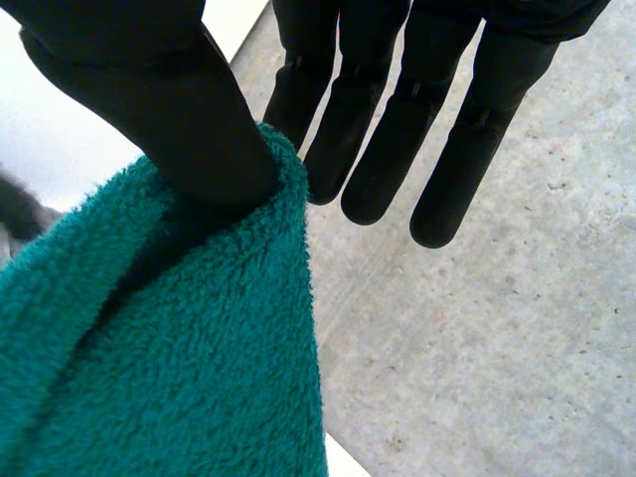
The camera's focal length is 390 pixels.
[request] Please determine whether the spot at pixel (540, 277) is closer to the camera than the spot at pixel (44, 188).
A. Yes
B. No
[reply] A
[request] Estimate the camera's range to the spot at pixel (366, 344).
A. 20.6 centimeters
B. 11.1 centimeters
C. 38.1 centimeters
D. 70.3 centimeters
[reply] D
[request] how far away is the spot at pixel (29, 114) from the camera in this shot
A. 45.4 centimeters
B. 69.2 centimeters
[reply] B
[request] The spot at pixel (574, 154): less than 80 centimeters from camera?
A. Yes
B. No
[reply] A
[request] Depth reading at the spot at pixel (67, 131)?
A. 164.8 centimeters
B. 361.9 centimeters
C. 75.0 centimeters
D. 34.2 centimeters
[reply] C
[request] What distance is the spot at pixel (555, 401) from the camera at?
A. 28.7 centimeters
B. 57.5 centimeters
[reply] B
